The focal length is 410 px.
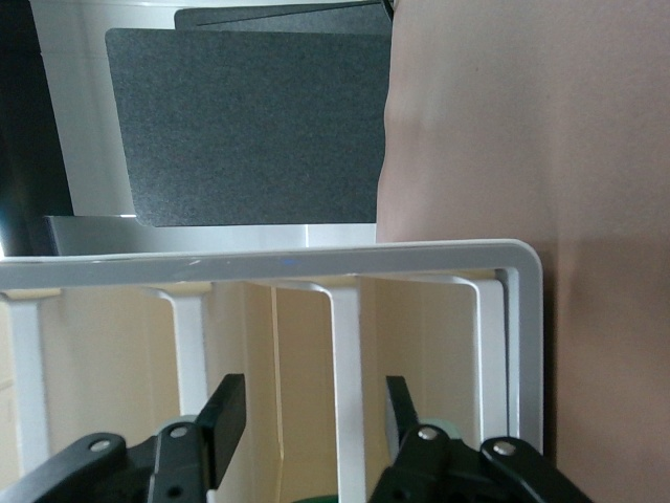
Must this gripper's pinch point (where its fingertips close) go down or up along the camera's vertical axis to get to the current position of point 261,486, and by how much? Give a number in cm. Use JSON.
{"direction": "down", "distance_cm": 7.0}

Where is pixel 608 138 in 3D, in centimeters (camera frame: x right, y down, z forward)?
(9.7, -4.2, 14.5)

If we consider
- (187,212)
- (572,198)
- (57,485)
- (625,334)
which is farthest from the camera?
(187,212)

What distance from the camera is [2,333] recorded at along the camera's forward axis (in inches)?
7.08

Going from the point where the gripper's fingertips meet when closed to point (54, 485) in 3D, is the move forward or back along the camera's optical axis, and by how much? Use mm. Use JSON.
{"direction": "back", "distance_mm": 73}

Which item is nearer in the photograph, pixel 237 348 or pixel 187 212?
pixel 237 348

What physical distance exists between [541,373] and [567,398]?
0.014m

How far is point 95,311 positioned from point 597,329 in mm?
229

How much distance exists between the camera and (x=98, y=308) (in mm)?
208

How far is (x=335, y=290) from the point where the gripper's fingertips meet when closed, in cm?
4.9

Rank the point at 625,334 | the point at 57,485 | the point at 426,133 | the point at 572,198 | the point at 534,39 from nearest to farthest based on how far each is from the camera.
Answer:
the point at 57,485 < the point at 625,334 < the point at 572,198 < the point at 534,39 < the point at 426,133

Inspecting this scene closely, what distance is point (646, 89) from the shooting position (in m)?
0.129

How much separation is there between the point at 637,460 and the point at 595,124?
11.9 centimetres

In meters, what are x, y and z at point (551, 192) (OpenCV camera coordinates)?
(0.095, -0.028, 0.180)

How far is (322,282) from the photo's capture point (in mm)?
171

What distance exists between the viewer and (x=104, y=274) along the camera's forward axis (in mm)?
160

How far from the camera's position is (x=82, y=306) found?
194 mm

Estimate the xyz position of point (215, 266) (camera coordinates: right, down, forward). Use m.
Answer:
(-0.049, 0.004, 0.163)

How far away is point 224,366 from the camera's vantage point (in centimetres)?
19.1

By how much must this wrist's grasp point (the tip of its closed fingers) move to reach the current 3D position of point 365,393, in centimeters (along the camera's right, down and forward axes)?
(2.3, 0.0, 1.8)

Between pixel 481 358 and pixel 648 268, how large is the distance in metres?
0.079

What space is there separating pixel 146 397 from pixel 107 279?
133mm

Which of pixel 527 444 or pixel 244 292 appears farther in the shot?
pixel 244 292

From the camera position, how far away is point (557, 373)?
177mm

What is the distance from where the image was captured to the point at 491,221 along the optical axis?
0.239 metres

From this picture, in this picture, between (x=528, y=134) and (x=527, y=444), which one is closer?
(x=527, y=444)

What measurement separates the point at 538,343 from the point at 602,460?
0.049m
